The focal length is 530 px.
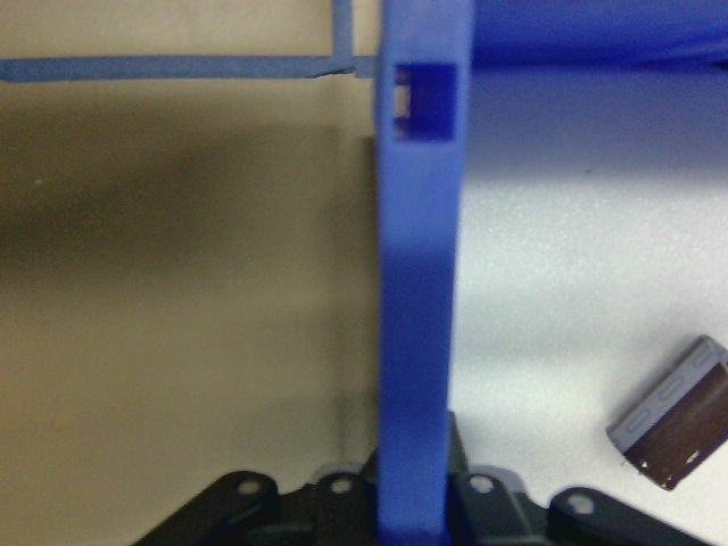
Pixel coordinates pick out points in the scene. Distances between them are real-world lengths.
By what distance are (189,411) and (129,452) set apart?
0.121 feet

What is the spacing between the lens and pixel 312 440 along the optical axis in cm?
27.2

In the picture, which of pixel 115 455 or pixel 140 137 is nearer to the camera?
pixel 140 137

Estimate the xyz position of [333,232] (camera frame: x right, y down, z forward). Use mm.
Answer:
(-17, -20, 254)

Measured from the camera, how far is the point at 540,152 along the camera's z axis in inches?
7.36

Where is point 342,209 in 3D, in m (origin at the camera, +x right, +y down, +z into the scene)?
(-0.012, -0.031, 0.252)

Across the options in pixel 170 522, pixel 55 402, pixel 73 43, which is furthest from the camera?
pixel 55 402

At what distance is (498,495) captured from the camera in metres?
0.112

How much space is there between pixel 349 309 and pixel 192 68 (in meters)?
0.132

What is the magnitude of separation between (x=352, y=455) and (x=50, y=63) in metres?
0.231

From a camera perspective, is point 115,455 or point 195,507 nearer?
point 195,507

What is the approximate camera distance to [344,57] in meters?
0.240

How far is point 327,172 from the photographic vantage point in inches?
9.79

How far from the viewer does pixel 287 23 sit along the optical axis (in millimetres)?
234

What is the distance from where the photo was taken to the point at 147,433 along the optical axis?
10.32 inches

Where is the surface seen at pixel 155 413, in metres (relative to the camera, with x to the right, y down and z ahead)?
(-0.106, 0.069, 0.261)

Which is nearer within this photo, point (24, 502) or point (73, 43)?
point (73, 43)

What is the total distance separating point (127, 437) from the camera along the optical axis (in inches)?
10.29

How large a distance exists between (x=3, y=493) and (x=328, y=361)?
17.5 centimetres

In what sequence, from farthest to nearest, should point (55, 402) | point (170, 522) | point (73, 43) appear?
point (55, 402) → point (73, 43) → point (170, 522)

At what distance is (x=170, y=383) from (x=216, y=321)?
0.039m

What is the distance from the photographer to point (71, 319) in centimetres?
24.8

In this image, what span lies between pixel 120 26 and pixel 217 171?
0.072 metres
